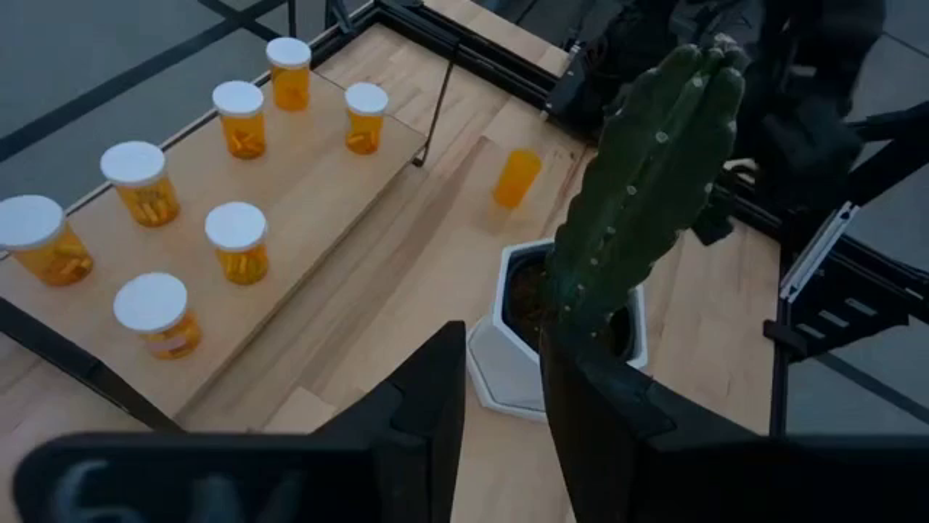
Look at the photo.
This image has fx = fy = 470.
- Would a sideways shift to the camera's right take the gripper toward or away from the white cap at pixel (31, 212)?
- Away from
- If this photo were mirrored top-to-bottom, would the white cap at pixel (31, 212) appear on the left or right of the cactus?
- Left
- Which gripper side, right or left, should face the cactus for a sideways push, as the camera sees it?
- Right
